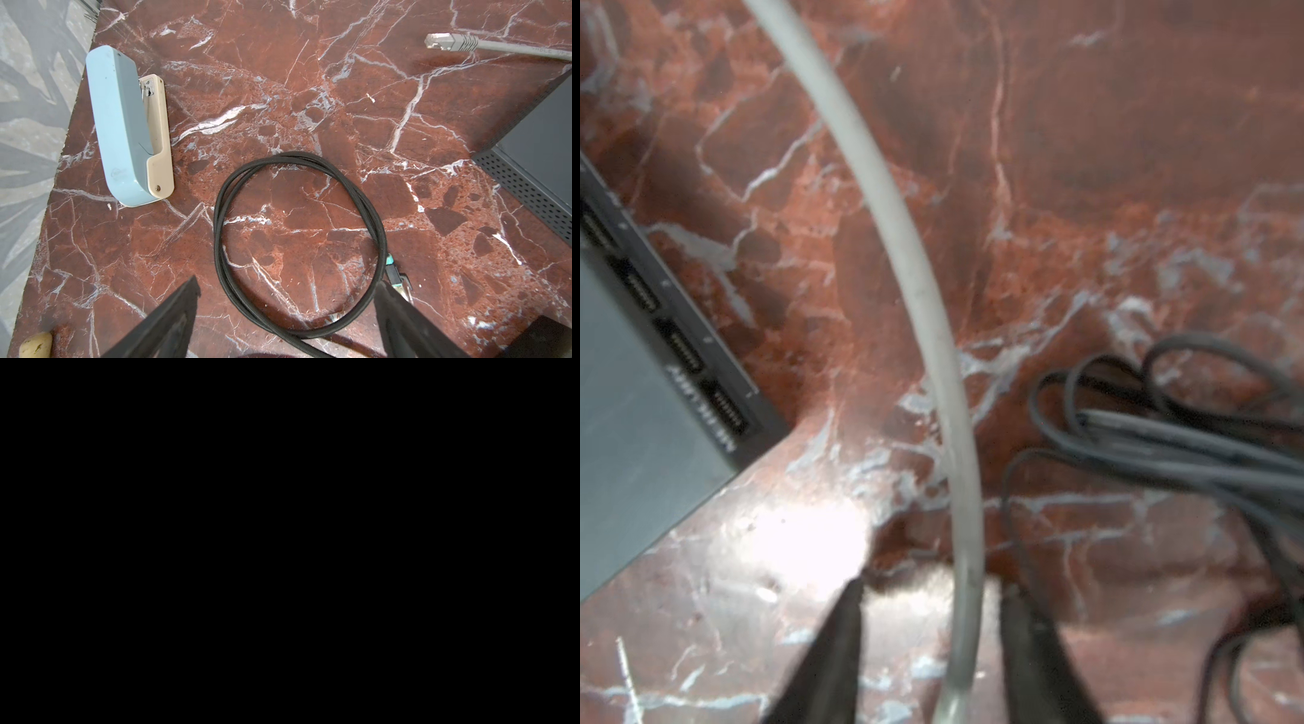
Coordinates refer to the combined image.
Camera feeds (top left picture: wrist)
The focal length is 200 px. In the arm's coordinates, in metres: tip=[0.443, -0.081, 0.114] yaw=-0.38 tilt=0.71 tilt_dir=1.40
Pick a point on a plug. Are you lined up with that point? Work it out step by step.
Plug: at (437, 42)
Going straight down, the gripper lands at: (301, 259)
Error right in the image ~ 0.137 m
Error up in the image ~ 0.190 m
Image right, in the arm's axes = (cos(yaw), sin(yaw)) = (cos(-0.38), sin(-0.38)) = (0.929, -0.371)
Image up, in the arm's axes = (-sin(yaw), cos(yaw)) = (0.371, 0.929)
Move = error right * image right + error up * image up = 0.137 * (0.929, -0.371) + 0.190 * (0.371, 0.929) = (0.198, 0.126) m
Target = tip + move = (0.443, -0.081) + (0.198, 0.126) = (0.641, 0.045) m
Distance to move = sqrt(0.198**2 + 0.126**2) = 0.235 m
Lined up (within 0.02 m)? 0.235 >= 0.02, so no
